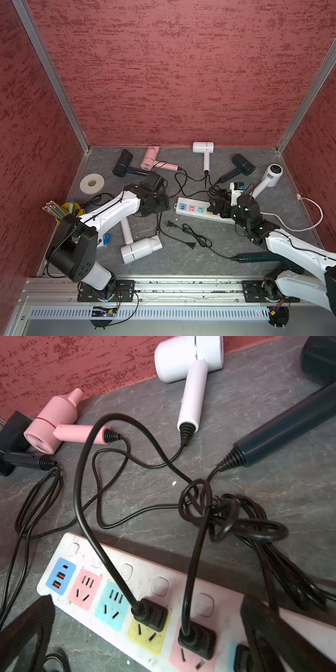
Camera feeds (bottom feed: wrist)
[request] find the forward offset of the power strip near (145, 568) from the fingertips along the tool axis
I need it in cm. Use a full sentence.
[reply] The power strip near (145, 568) lies ahead of the gripper tips, along the gripper axis, by 8.3 cm.
